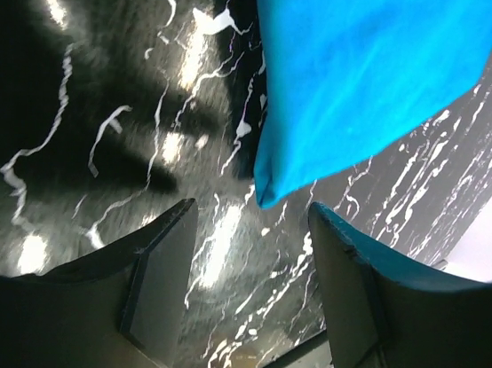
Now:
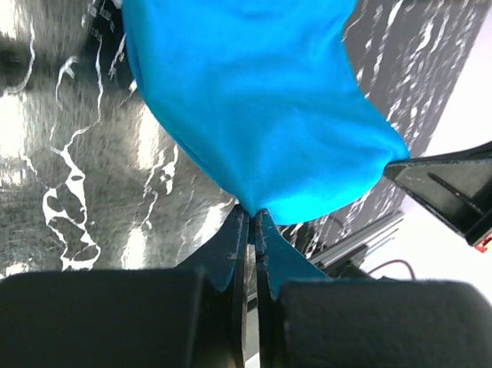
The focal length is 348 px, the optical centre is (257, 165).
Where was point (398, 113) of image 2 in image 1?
[478, 165]
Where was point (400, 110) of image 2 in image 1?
[480, 161]
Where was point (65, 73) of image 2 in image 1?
[108, 127]
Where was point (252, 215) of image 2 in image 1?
on the gripper
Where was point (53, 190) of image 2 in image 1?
hidden
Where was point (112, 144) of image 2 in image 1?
hidden
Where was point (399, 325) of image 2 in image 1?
on the gripper
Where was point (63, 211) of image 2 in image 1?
hidden
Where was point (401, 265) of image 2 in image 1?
hidden
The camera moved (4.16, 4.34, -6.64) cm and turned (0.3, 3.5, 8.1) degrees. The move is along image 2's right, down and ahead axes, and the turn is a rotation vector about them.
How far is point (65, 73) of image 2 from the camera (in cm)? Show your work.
In image 1: (108, 127)
Lens distortion: small
Corrected for the turn = (108, 127) rotated by (-0.3, -3.5, -8.1) degrees = (78, 151)
Shift in y = 151 - 73 = 78 px
Pixels from centre = 151 - 165 = -14 px
Depth = (focal length · move down - pixels from centre · move ahead) / shift = (348 · 4.34 - (-14) · (-6.64)) / 78 = (1510.32 - 92.96) / 78 = 1417.36 / 78 = 18.2 cm
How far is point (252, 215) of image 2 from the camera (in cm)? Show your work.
In image 1: it moves with the camera, so can't triangulate
Depth by eye ≈ 12.5 cm
